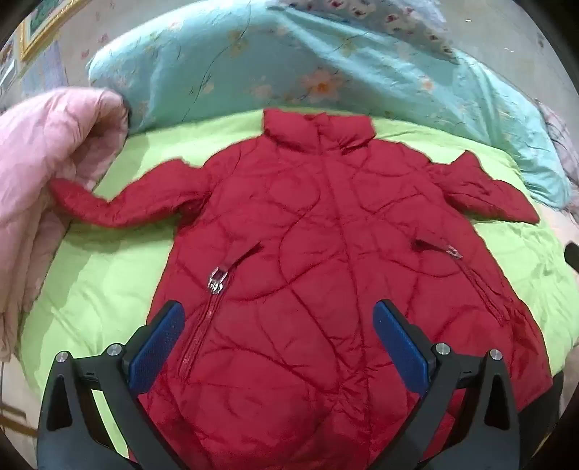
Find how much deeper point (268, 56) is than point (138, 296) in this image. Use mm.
130 mm
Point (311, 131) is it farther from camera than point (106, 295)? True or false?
true
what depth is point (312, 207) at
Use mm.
334 mm
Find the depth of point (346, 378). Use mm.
181 mm
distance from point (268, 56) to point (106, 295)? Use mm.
584 mm
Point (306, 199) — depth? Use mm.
339 mm
